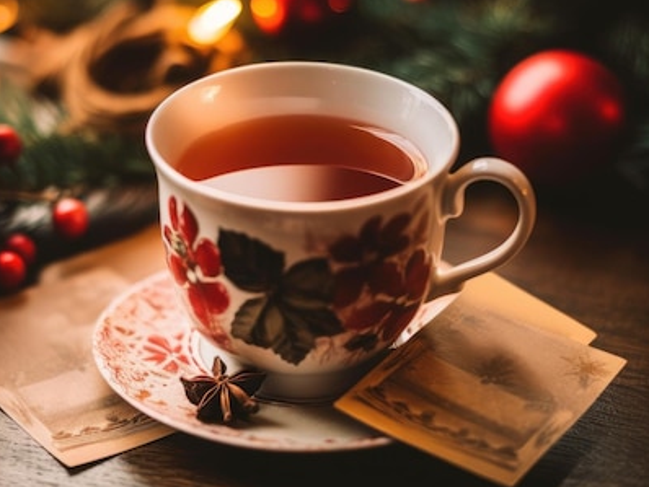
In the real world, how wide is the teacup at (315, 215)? 0.101 m
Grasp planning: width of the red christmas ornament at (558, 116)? 0.051 m
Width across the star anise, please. 0.023 m
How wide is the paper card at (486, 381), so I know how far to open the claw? 0.061 m
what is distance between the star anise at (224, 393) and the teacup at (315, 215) 0.065 m
